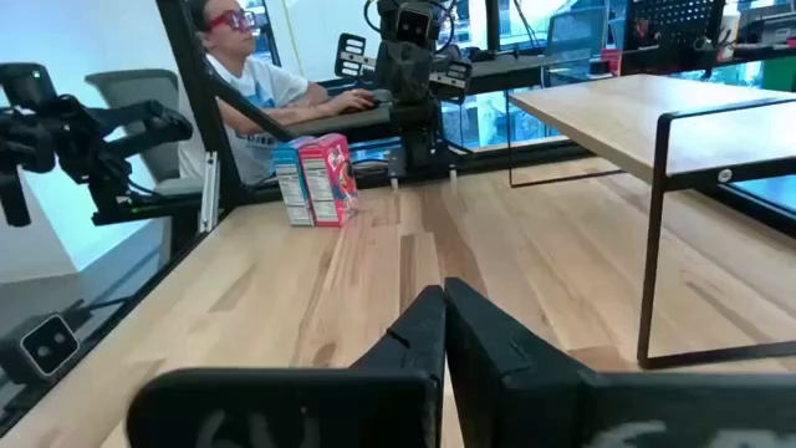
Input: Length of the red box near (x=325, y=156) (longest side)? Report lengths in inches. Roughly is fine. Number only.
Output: 5
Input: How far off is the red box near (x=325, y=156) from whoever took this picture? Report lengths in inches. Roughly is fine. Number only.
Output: 22
